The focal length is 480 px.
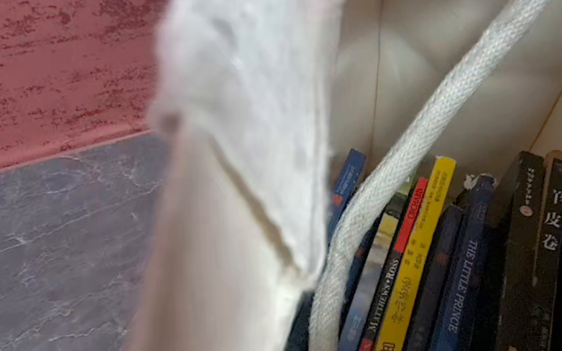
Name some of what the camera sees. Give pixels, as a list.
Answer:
- handle strap (474,64)

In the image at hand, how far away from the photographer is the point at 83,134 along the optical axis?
0.538 meters

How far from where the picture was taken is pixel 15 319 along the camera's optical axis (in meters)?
0.401

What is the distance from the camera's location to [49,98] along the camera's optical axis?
0.513 meters

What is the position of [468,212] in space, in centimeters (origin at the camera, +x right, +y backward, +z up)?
(8.9, -22.3, -1.7)

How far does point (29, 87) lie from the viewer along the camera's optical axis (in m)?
0.499

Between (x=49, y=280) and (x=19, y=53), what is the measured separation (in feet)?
0.636

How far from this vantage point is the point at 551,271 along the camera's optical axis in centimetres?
17.0

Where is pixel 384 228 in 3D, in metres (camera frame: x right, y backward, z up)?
(0.049, -0.223, -0.024)

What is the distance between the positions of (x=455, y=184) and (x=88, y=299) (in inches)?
12.19

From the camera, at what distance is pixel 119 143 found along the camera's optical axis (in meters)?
0.523

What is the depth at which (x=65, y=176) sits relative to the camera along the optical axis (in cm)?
50.2

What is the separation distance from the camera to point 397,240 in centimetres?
21.9
